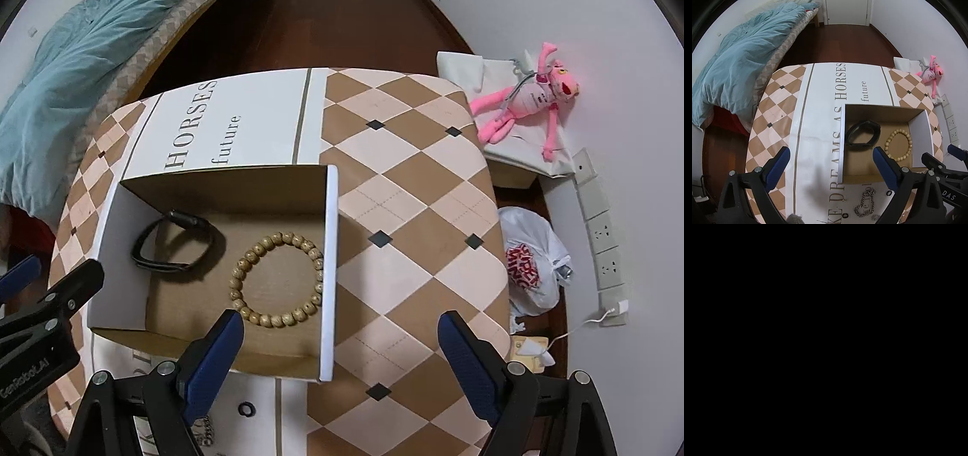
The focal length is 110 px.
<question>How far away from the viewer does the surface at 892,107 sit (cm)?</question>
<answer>16.0 cm.</answer>
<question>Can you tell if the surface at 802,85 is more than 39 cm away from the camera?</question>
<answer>No.</answer>
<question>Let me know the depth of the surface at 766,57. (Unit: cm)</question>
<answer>32.7 cm.</answer>
